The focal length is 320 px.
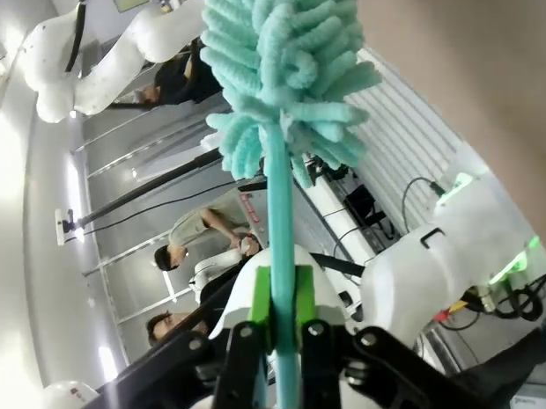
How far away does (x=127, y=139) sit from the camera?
370.7cm

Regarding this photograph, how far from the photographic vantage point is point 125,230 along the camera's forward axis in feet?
10.262

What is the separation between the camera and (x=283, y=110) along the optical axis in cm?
12.4

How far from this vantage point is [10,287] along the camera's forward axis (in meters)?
1.617

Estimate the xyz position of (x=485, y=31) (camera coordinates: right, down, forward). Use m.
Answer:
(0.165, -0.136, 0.181)

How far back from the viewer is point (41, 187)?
2.539m

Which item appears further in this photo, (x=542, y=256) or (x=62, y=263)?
(x=62, y=263)

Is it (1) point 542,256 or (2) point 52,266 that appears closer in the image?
(1) point 542,256

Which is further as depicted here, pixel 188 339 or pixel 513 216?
pixel 513 216

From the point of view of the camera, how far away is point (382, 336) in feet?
0.314

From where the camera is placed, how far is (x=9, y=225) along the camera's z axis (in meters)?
1.845

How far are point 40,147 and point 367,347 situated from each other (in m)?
3.725

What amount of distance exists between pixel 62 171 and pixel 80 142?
73.2cm

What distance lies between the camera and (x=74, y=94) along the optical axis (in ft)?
2.228

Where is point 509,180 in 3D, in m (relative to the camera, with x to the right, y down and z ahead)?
(0.213, -0.022, 0.231)

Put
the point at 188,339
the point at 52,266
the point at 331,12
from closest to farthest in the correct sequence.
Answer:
the point at 188,339 < the point at 331,12 < the point at 52,266

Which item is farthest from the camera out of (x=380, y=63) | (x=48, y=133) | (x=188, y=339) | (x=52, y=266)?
(x=48, y=133)

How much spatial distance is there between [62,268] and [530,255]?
3.115m

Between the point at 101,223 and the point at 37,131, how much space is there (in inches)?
51.17

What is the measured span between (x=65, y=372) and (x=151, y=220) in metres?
1.822

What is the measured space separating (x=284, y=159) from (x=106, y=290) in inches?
125.11

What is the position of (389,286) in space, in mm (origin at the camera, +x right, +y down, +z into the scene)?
(130, 91, 330)

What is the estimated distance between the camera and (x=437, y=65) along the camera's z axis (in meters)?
0.254
